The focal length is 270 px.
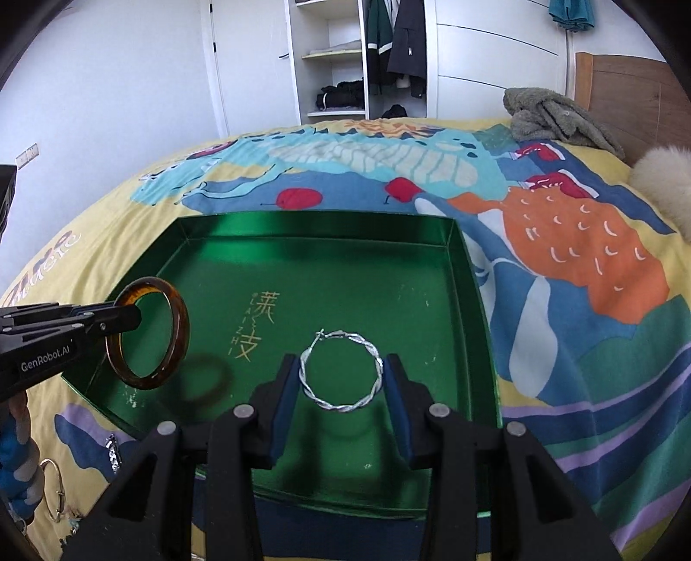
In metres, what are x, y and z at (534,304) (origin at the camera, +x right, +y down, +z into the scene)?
(0.136, 0.010, 0.152)

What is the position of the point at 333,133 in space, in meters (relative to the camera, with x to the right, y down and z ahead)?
(-0.022, -0.422, 0.623)

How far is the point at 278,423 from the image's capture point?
78 mm

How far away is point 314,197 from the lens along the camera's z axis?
31.7 cm

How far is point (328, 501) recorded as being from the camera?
0.336 feet

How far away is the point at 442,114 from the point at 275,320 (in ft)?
4.420

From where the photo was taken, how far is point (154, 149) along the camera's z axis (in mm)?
1446

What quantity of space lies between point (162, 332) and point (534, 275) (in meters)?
0.308

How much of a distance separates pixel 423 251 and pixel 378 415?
0.494 feet

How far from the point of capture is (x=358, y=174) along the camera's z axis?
34.9cm

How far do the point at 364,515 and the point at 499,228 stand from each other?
0.259 m

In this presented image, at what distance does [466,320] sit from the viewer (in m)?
0.165

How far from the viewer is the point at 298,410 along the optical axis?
14.0cm

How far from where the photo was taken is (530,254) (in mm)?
193

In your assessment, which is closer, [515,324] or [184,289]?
[515,324]

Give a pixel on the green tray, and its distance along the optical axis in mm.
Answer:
[470,303], 162 mm

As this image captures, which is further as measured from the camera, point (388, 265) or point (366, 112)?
point (366, 112)

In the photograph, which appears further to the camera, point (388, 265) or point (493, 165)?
point (493, 165)

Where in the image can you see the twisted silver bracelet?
(343, 371)
